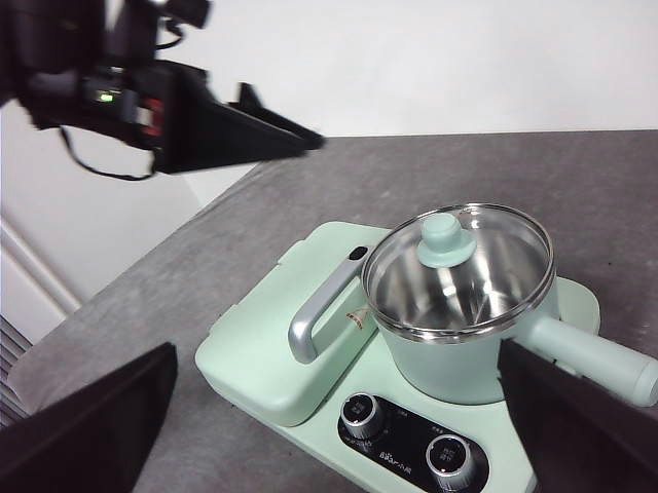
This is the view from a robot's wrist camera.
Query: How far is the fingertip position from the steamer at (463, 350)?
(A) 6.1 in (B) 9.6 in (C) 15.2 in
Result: B
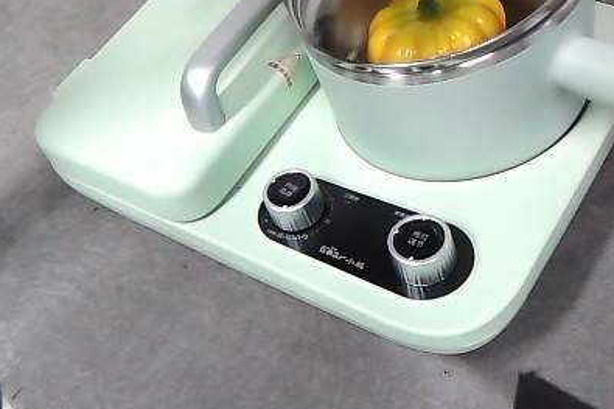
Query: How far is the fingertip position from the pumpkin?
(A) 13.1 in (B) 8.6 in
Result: A
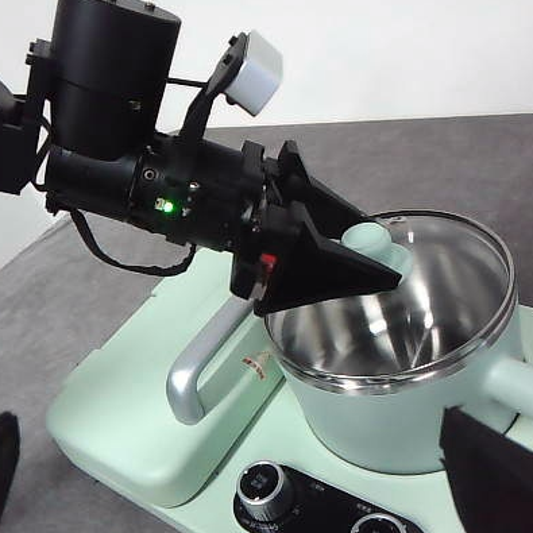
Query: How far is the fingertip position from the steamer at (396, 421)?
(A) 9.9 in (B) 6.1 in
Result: A
